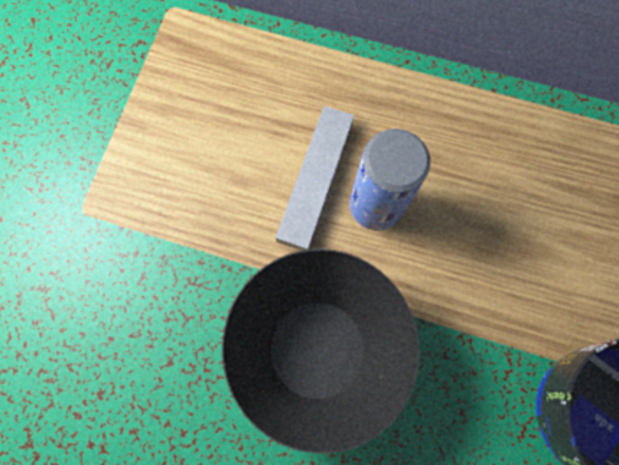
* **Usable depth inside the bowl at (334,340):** 8.2 cm
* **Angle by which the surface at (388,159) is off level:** 0°
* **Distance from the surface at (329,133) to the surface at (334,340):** 20.2 cm
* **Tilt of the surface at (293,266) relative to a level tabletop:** 70°
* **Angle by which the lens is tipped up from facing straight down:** 14°
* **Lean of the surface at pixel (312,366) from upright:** 90°
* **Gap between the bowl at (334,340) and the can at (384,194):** 4.7 cm
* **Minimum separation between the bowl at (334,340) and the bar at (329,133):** 3.5 cm
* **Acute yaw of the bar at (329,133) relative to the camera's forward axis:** 15°
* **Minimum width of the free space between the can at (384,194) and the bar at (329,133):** 2.3 cm
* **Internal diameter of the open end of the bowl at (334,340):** 15.4 cm
